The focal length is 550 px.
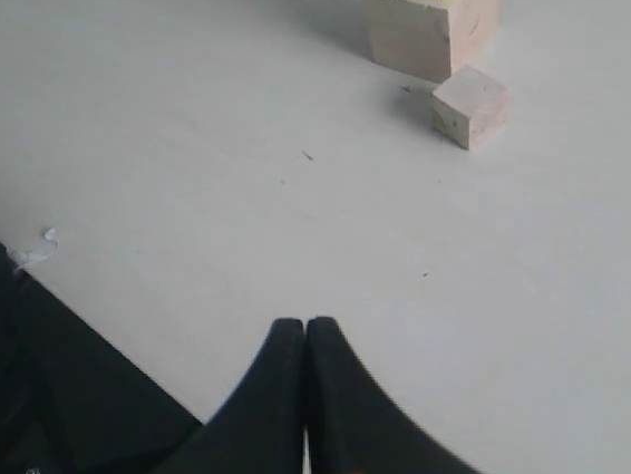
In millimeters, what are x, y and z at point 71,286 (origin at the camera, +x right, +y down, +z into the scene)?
(-208, 42, 469)

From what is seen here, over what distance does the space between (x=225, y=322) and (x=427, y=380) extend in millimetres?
152

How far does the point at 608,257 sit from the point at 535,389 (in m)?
0.102

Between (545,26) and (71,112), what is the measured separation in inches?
18.91

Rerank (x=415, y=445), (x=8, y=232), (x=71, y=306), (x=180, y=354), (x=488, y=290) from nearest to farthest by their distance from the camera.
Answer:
(x=415, y=445) → (x=488, y=290) → (x=180, y=354) → (x=71, y=306) → (x=8, y=232)

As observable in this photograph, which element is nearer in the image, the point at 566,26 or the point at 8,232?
the point at 566,26

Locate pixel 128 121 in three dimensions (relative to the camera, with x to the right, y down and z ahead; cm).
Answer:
(-19.3, -12.0, 55.8)

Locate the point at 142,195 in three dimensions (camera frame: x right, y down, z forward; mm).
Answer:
(-160, -38, 501)

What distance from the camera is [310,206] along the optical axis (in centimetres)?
44.9

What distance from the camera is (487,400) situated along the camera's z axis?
34.6 cm

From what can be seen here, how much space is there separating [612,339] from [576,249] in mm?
63

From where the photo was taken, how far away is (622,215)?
381 mm

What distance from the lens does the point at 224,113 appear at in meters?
0.529

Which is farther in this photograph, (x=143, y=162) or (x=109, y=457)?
(x=143, y=162)

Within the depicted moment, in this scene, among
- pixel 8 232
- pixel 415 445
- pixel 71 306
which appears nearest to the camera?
pixel 415 445

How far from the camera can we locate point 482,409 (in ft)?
1.130

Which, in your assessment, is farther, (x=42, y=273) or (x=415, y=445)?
(x=42, y=273)

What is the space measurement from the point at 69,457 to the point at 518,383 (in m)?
0.342

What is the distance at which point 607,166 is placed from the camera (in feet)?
1.317

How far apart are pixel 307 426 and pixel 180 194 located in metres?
0.408

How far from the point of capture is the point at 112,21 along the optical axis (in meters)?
0.657

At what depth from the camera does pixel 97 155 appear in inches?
21.36

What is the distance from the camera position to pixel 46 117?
1.950 feet
